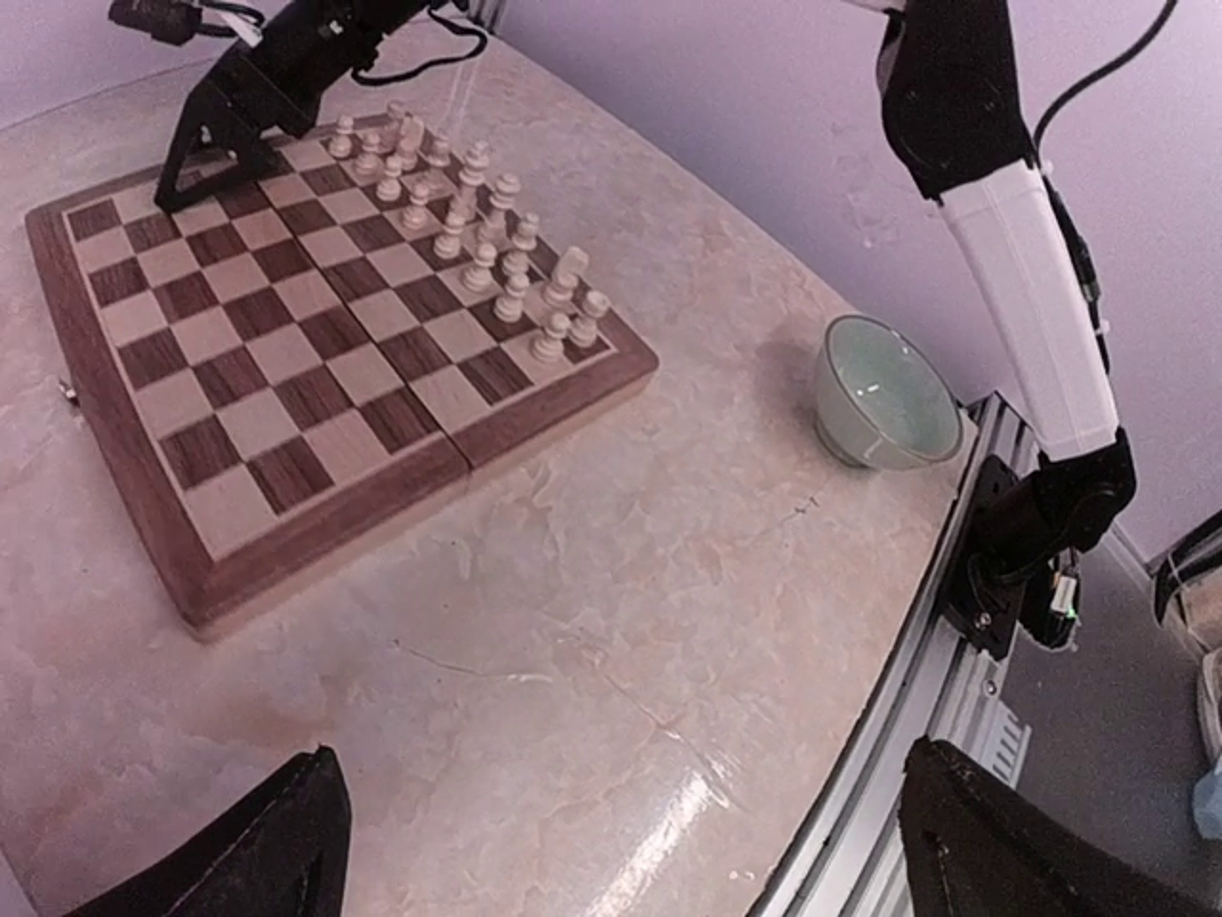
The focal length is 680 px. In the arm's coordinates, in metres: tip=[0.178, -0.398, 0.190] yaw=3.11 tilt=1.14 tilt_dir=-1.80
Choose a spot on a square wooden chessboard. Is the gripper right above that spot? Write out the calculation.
Square wooden chessboard: pixel (291, 377)
Spot straight below the gripper: (438, 849)
Offset right in the picture ≈ -0.099 m
Offset up in the picture ≈ 0.192 m
Picture right, in the arm's axes = (cos(yaw), sin(yaw)) = (cos(3.11), sin(3.11)) = (-1.000, 0.032)
Picture up, in the arm's axes = (-sin(yaw), cos(yaw)) = (-0.032, -1.000)
Move = offset right · picture right + offset up · picture up = -0.099 · (-1.000, 0.032) + 0.192 · (-0.032, -1.000) = (0.093, -0.195) m
New position = tip + move = (0.178, -0.398) + (0.093, -0.195) = (0.271, -0.593) m
Length of the move = √(0.093² + (-0.195)²) = 0.216 m
Lined up (within 0.02 m)? 0.216 ≥ 0.02, so no
